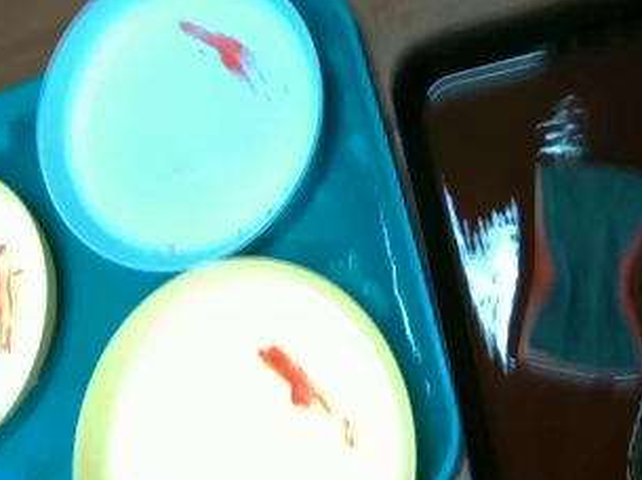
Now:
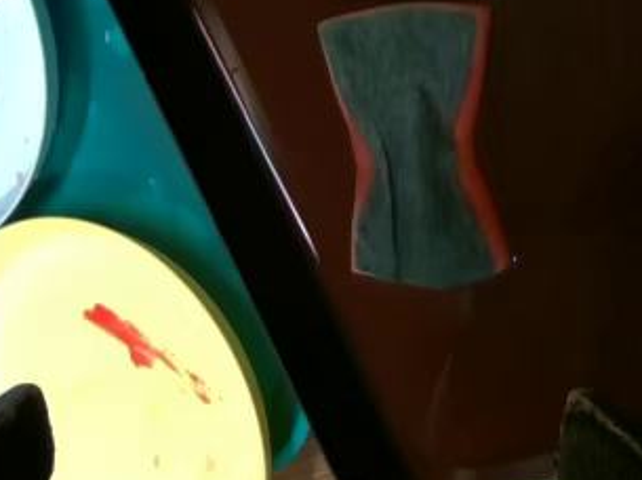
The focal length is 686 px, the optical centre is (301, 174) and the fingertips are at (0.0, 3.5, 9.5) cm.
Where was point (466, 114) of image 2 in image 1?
[631, 252]
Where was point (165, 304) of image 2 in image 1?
[340, 353]
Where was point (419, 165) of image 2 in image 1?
[601, 278]
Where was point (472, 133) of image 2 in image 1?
[635, 269]
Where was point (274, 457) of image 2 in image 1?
out of view
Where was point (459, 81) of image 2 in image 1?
[637, 225]
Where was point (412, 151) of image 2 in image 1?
[598, 266]
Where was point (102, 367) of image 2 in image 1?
[260, 400]
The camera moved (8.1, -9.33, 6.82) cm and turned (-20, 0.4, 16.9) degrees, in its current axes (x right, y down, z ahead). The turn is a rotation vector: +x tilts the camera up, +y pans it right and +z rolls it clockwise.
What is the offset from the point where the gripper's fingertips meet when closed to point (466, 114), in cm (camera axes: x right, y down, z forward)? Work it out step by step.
Same point in image 1: (631, 252)
Lens distortion: small
Without the rotation = (631, 252) rotated by (20, -0.4, -16.9) degrees = (613, -92)
Shift in y = -92 - 114 = -206 px
Pixels from centre = -92 - 174 = -266 px
Depth = (focal length * move down - pixels from centre * move ahead) / shift = (686 * (-9.33) - (-266) * 6.82) / (-206) = (-6400.38 - (-1814.12)) / (-206) = -4586.26 / (-206) = 22.3 cm
Right of the camera = (x - centre x) * depth / focal length = (466 - 301) * 22.3 / 686 = 5.4 cm
Down from the camera = (y - centre y) * depth / focal length = (114 - 174) * 22.3 / 686 = -2.0 cm
Offset = (right, down, depth) - fingertips = (5.4, -2.0, 22.3) - (0.0, 3.5, 9.5) = (5.4, -5.5, 12.8) cm
Is that point where the fingertips would close? no
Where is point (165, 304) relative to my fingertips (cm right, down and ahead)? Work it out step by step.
Same point in image 1: (340, 353)
Lens distortion: small
Without the rotation = (340, 353) rotated by (20, -0.4, -16.9) degrees = (349, 95)
Shift in y = 95 - 304 = -209 px
Pixels from centre = 95 - 174 = -79 px
Depth = (focal length * move down - pixels from centre * move ahead) / shift = (686 * (-9.33) - (-79) * 6.82) / (-209) = (-6400.38 - (-538.78)) / (-209) = -5861.6 / (-209) = 28.0 cm
Right of the camera = (x - centre x) * depth / focal length = (165 - 301) * 28.0 / 686 = -5.6 cm
Down from the camera = (y - centre y) * depth / focal length = (304 - 174) * 28.0 / 686 = 5.3 cm
Offset = (right, down, depth) - fingertips = (-5.6, 5.3, 28.0) - (0.0, 3.5, 9.5) = (-5.6, 1.8, 18.5) cm
Is that point where the fingertips would close? no
